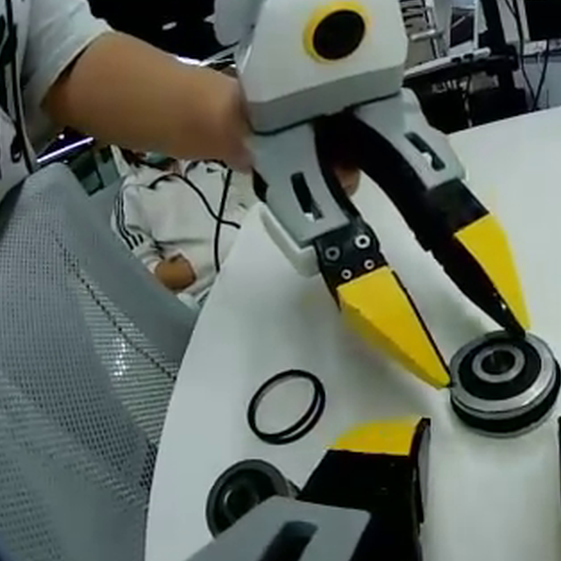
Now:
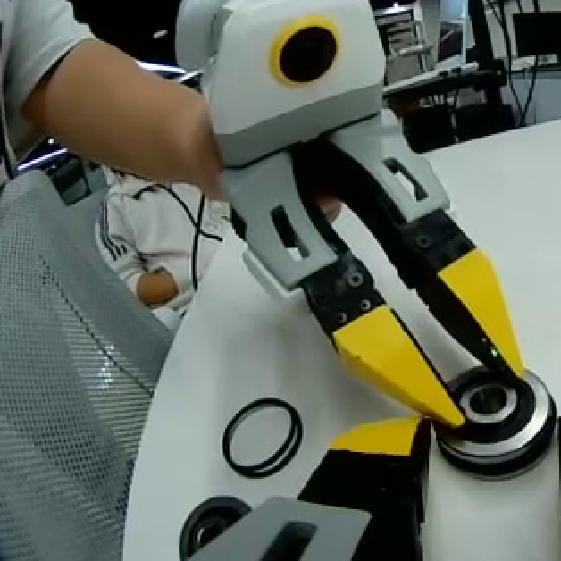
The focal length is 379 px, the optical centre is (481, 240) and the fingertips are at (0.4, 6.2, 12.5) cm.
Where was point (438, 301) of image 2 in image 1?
[452, 260]
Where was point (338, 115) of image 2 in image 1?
[363, 91]
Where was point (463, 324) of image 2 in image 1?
[475, 280]
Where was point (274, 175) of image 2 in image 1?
[297, 144]
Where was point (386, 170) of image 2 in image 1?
[408, 143]
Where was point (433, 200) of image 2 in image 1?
[450, 171]
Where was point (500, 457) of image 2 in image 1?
[506, 412]
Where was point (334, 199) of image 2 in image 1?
[354, 168]
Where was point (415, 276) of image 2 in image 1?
[431, 238]
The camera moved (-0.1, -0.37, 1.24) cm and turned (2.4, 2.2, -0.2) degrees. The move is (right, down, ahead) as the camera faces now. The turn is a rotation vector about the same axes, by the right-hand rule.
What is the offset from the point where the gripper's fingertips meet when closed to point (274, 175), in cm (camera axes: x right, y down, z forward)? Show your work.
In image 1: (297, 144)
Lens distortion: too large to triangulate
Estimated depth ~ 13.2 cm
Right of the camera ~ -8.2 cm
Down from the camera ~ -2.6 cm
From the fingertips = (right, down, depth) - fingertips = (-8.2, -2.6, 13.2) - (0.4, 6.2, 12.5) = (-8.6, -8.8, 0.7) cm
Between the fingers? no
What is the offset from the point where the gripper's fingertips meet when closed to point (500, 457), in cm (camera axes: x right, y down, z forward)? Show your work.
In image 1: (506, 412)
Lens distortion: too large to triangulate
Estimated depth ~ 10.5 cm
Right of the camera ~ 0.6 cm
Down from the camera ~ 6.8 cm
From the fingertips = (right, down, depth) - fingertips = (0.6, 6.8, 10.5) - (0.4, 6.2, 12.5) = (0.2, 0.6, -2.0) cm
Between the fingers? yes
